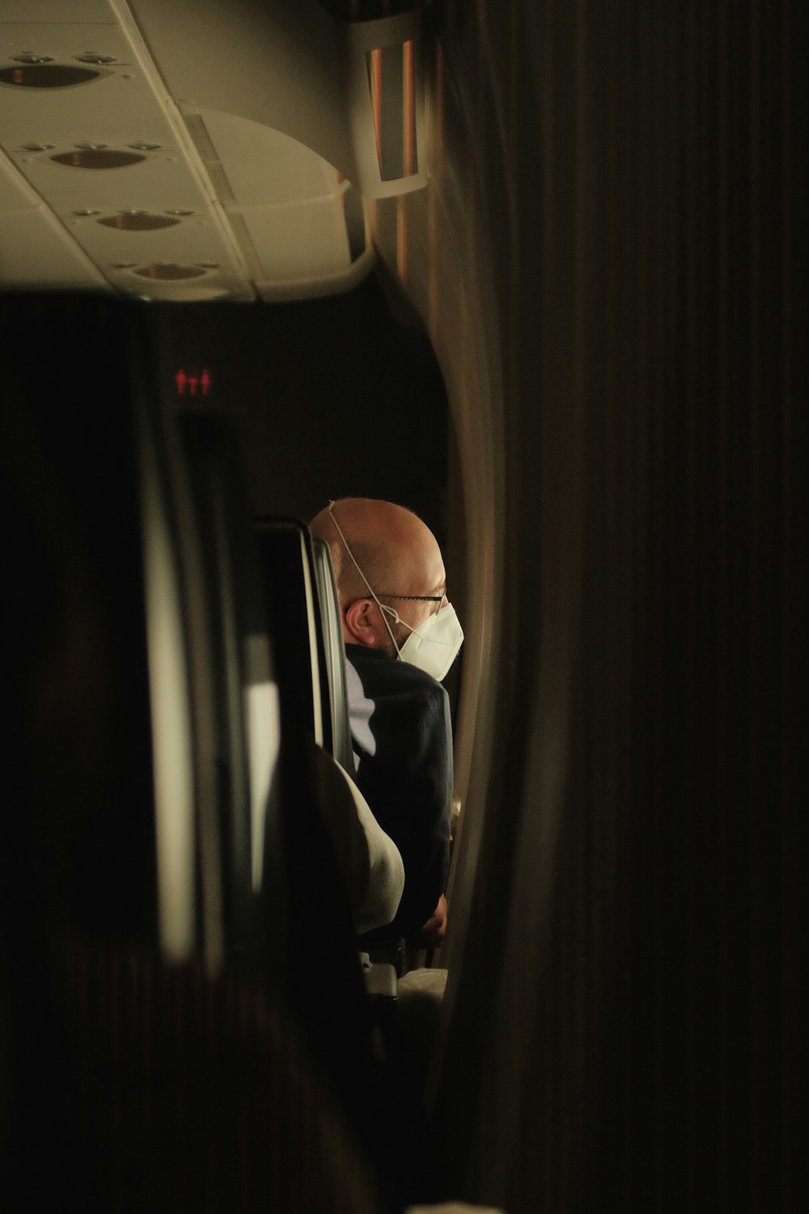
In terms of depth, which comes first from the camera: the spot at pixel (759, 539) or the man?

Comparing the spot at pixel (759, 539) with the man, the nearer to the camera is the spot at pixel (759, 539).

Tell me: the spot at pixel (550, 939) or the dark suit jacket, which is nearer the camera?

Checking the spot at pixel (550, 939) against the dark suit jacket, the one with less depth is the spot at pixel (550, 939).

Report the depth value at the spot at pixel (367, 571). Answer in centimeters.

Seen from the camera, the spot at pixel (367, 571) lies at a depth of 275 cm.

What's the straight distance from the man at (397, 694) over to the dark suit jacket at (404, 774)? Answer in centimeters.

A string stretched from the man at (397, 694) to the dark suit jacket at (404, 774) would measure 12 cm.

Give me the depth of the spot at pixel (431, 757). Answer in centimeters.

The camera is separated from the spot at pixel (431, 757) by 252 cm.

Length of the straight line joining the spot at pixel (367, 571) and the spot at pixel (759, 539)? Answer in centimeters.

From the spot at pixel (367, 571) to the spot at pixel (759, 539) it is 137 cm.

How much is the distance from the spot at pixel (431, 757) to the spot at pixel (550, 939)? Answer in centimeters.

The spot at pixel (550, 939) lies at a distance from the spot at pixel (431, 757) of about 106 cm.

